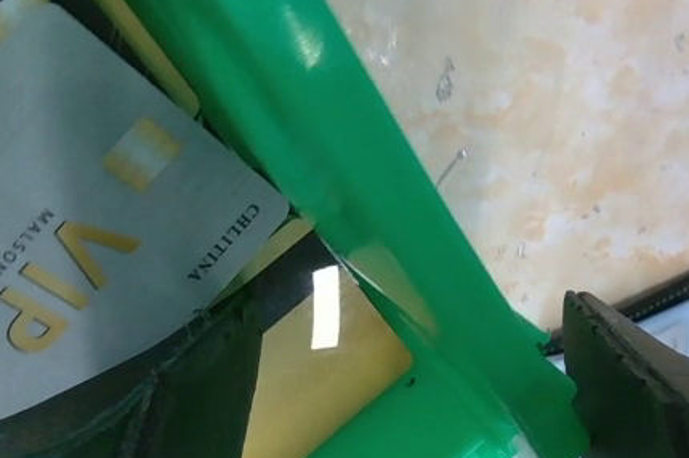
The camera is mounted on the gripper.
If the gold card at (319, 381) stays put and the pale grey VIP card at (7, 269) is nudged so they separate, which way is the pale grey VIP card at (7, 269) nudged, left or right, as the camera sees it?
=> Left
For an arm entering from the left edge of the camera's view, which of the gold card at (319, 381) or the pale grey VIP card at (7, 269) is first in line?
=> The pale grey VIP card
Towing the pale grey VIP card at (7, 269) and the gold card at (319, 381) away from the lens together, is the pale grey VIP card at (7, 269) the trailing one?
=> Yes
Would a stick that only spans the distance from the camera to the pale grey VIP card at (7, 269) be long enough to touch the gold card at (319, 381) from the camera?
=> No
